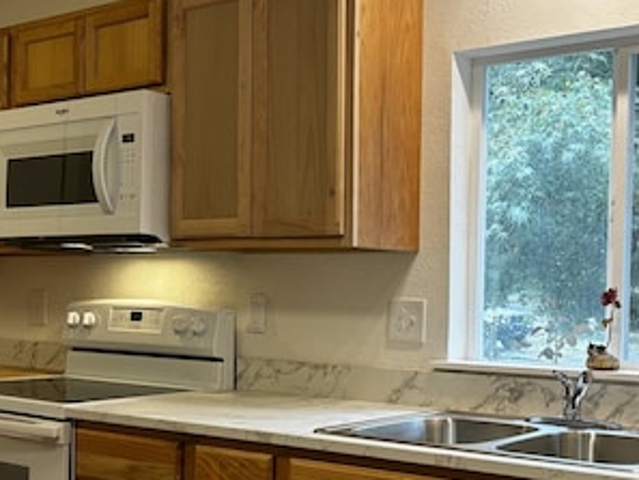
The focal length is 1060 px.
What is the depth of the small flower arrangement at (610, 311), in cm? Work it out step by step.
Edges: (607, 287), (605, 371)
Actual span ≈ 19.8 cm
Apparent span = √((607 - 605)² + (371 - 287)²) = 84 px
Distance from the camera = focal length × actual span / apparent span = 1060 × 19.8 / 84 = 249.9 cm
